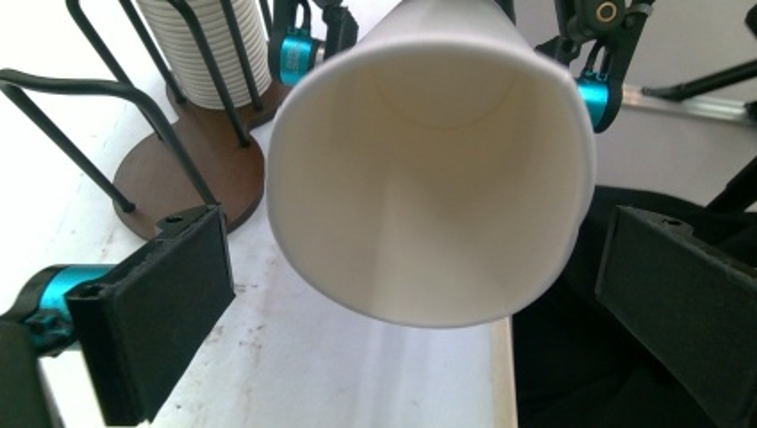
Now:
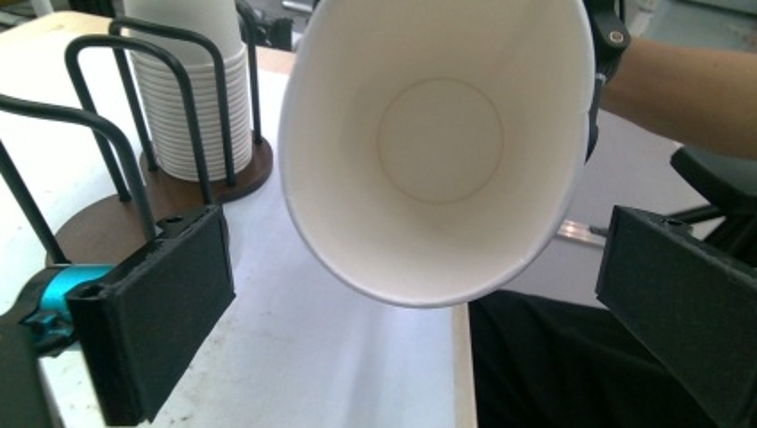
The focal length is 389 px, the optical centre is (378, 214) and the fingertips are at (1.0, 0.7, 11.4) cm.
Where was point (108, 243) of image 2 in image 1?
[160, 183]
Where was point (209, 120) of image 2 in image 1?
[223, 47]
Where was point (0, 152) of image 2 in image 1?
[37, 112]
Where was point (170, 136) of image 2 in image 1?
[188, 68]
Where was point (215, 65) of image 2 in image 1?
out of view
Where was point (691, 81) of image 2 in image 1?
out of view
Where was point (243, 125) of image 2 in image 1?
[259, 44]
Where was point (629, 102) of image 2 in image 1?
out of view
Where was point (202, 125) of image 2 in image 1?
[217, 54]
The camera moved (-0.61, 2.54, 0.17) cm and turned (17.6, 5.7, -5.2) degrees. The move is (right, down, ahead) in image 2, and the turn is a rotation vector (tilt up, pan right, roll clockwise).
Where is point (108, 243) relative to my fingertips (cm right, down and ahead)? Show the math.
Same point in image 1: (160, 183)
Lens distortion: small
Without the rotation = (160, 183) rotated by (-17.6, -5.7, 5.2) degrees = (100, 282)
Disparity in y = 282 - 243 = 39 px
Pixels from centre = 282 - 214 = 68 px
Depth = (focal length · move down - pixels from centre · move ahead) / disparity = (389 · 2.54 - 68 · 0.17) / 39 = (988.06 - 11.56) / 39 = 976.5 / 39 = 25.0 cm
Right of the camera ≈ -17.6 cm
Down from the camera ≈ 1.9 cm
Offset = (right, down, depth) - fingertips = (-17.6, 1.9, 25.0) - (1.0, 0.7, 11.4) = (-18.6, 1.2, 13.6) cm
Between the fingers? no
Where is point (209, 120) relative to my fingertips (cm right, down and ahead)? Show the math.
Same point in image 1: (223, 47)
Lens distortion: small
Without the rotation = (223, 47) rotated by (-17.6, -5.7, 5.2) degrees = (202, 157)
Disparity in y = 157 - 120 = 37 px
Pixels from centre = 157 - 214 = -57 px
Depth = (focal length · move down - pixels from centre · move ahead) / disparity = (389 · 2.54 - (-57) · 0.17) / 37 = (988.06 - (-9.69)) / 37 = 997.75 / 37 = 27.0 cm
Right of the camera = (x - centre x) · depth / focal length = (209 - 378) · 27.0 / 389 = -11.7 cm
Down from the camera = (y - centre y) · depth / focal length = (120 - 214) · 27.0 / 389 = -6.5 cm
Offset = (right, down, depth) - fingertips = (-11.7, -6.5, 27.0) - (1.0, 0.7, 11.4) = (-12.7, -7.2, 15.6) cm
Between the fingers? no
